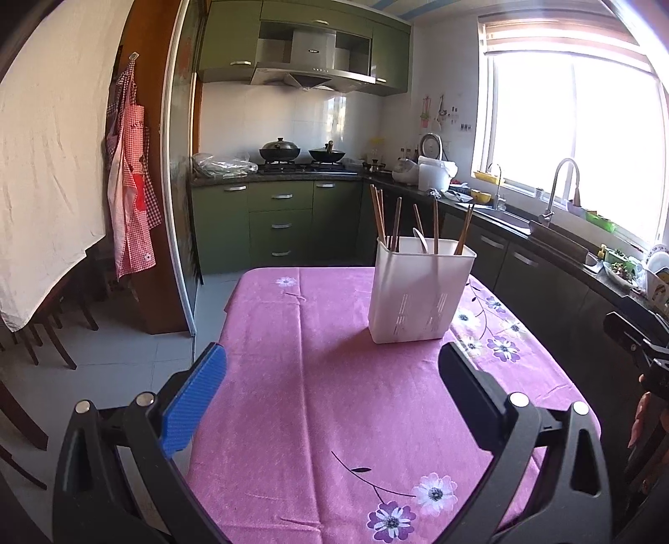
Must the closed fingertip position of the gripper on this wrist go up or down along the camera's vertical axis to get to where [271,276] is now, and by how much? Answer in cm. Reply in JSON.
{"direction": "up", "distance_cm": 3.0}

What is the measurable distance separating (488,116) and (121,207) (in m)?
2.30

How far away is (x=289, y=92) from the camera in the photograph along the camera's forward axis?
6.056ft

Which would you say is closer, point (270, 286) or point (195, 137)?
point (270, 286)

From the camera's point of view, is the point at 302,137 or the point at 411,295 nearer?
the point at 411,295

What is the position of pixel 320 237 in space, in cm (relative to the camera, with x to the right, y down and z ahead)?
(-8.8, -29.4, 203.4)

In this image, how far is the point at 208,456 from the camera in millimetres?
203

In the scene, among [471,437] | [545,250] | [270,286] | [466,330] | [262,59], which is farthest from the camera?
[262,59]

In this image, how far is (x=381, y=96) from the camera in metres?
2.14

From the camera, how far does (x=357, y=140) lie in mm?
2303

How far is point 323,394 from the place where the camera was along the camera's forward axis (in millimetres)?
304

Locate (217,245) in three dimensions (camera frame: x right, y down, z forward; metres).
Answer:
(-0.835, -0.210, 1.750)

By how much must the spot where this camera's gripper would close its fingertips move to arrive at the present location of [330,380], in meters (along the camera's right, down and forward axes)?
(-0.001, 0.108, 0.195)

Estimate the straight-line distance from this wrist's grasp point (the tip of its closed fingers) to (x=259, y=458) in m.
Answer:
0.20

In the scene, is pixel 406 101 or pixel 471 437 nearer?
pixel 471 437

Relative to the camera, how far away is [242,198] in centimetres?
165.3

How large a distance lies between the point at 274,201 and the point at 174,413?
181.5cm

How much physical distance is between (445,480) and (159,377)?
134.4cm

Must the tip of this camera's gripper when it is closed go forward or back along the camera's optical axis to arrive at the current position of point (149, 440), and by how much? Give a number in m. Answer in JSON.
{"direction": "back", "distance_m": 0.083}

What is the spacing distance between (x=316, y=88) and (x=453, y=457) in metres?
2.57

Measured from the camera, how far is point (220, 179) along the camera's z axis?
154.4 cm

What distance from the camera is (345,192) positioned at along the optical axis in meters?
1.92

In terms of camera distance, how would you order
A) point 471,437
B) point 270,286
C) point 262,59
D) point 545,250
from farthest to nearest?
point 262,59, point 545,250, point 270,286, point 471,437

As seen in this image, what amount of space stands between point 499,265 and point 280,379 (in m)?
1.01

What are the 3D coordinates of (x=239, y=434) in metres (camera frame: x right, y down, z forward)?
(-0.104, 0.182, 0.237)

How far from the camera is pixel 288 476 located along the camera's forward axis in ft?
0.66

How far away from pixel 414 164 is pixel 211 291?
1.70 metres
